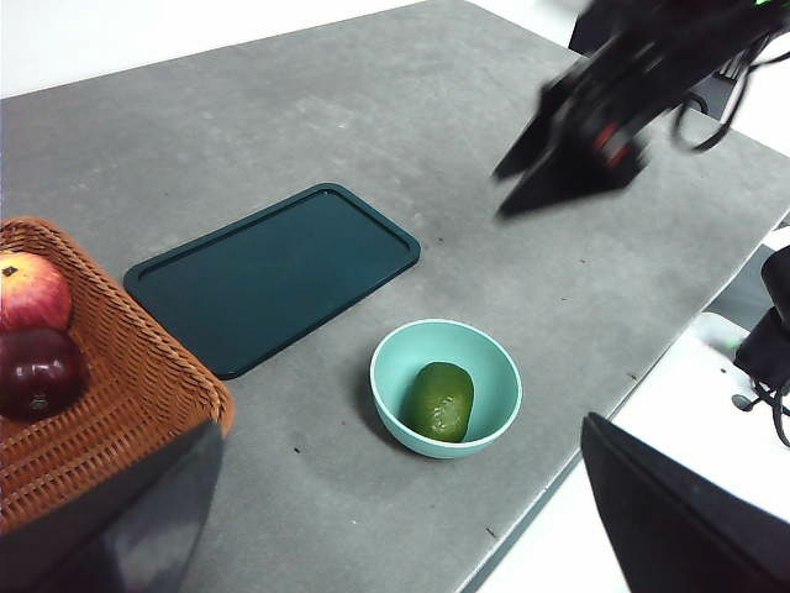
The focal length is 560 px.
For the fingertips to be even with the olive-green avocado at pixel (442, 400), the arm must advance 269 mm.
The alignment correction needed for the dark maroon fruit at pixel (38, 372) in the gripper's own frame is 251 mm left and 112 mm down.
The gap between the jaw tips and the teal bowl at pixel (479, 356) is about 360 mm.
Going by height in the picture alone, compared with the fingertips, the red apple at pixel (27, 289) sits higher.
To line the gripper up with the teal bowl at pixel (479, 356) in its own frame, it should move 63 mm right and 143 mm down.
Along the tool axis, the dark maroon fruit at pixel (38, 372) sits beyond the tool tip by 238 mm.
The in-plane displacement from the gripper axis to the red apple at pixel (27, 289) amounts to 278 mm left and 69 mm down.
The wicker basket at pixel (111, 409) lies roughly 380 mm from the fingertips.
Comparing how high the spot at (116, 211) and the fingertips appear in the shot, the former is higher.
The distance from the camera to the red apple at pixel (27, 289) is 414 mm.
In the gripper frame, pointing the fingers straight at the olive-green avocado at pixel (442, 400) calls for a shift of 28 mm right and 153 mm down.
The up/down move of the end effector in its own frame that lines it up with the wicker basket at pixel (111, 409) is 158 mm down.
